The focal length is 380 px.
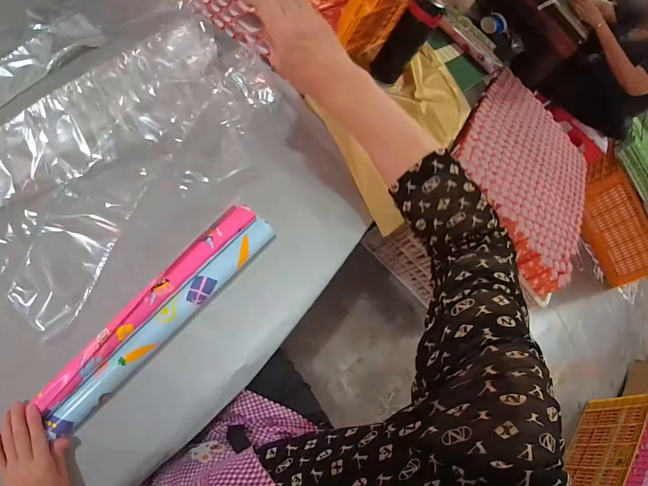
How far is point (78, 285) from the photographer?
1.305 ft

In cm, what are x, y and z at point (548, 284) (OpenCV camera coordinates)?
(55.6, 9.0, 81.4)

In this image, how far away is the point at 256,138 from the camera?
55.9cm

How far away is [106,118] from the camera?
0.474m

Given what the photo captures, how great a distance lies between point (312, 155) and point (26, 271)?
448 mm

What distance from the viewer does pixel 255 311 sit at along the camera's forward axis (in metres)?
0.483

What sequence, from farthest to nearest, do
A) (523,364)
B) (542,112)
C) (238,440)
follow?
(542,112) > (238,440) > (523,364)

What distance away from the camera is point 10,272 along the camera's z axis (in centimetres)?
36.4

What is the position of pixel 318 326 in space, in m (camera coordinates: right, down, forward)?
(-0.012, 0.233, 1.055)

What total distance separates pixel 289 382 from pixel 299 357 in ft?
1.483

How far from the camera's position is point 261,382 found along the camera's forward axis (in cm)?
50.7

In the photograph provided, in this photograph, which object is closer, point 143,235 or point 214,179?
point 143,235

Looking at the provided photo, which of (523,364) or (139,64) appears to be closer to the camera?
(523,364)

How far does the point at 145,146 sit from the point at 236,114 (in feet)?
0.490

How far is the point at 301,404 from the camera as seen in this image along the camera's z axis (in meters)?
0.527

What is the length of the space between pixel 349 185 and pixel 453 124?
0.336 meters

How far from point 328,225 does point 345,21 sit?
32.1 centimetres

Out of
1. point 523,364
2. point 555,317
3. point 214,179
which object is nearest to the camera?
point 523,364

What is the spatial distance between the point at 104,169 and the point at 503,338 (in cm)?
50.2

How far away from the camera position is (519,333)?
24.0 centimetres

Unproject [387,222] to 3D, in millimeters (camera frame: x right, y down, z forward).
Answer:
(103, -33, 609)

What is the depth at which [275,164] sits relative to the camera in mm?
552

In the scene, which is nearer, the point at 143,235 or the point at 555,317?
the point at 143,235
